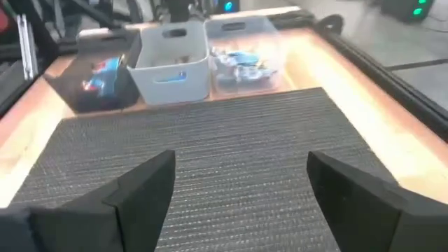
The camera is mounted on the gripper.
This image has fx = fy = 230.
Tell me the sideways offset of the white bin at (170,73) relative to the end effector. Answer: Left 9.8 centimetres
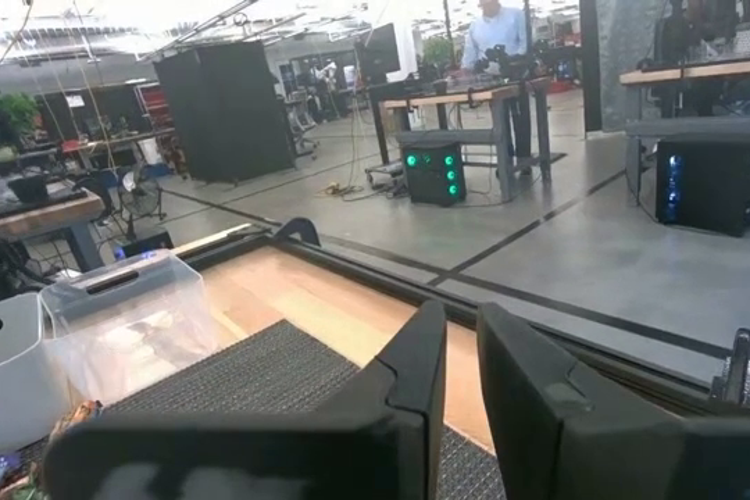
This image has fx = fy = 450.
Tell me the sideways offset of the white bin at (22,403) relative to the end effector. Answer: Left 33.8 centimetres
